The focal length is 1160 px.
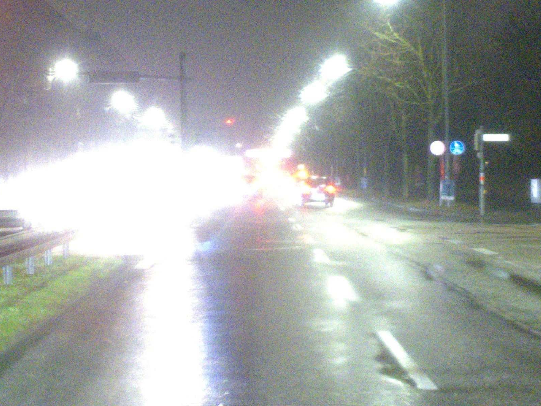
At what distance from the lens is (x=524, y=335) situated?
11376 millimetres

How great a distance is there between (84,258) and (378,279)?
454 cm

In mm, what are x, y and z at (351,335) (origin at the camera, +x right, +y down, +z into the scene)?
(805, 1300, 11451)

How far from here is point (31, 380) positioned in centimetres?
897

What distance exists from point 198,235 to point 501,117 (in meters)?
13.1

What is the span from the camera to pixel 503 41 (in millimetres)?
58488

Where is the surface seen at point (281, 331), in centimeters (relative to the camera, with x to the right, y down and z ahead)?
(11, 128, 1168)

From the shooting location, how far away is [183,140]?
138 ft

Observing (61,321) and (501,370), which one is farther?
(61,321)

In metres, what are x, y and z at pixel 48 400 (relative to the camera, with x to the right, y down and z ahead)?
(-1.57, 1.38, 8.20)

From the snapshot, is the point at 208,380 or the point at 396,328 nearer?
the point at 208,380

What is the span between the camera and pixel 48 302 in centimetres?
1230

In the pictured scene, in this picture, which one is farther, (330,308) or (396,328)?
(330,308)

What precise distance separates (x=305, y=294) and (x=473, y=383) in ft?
21.2

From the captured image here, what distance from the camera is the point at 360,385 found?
8740 mm

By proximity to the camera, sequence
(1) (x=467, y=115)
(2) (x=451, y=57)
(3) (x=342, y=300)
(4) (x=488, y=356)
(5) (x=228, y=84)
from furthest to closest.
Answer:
(2) (x=451, y=57) > (1) (x=467, y=115) > (5) (x=228, y=84) > (3) (x=342, y=300) > (4) (x=488, y=356)

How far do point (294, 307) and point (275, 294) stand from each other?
1595 millimetres

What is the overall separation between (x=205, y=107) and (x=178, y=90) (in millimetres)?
1154

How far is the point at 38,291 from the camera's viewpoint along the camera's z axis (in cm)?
1318

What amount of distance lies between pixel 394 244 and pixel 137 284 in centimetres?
964

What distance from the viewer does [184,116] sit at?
1658 inches

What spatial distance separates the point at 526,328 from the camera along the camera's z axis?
1205 cm

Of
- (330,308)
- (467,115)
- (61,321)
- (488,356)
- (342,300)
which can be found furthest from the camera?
(467,115)
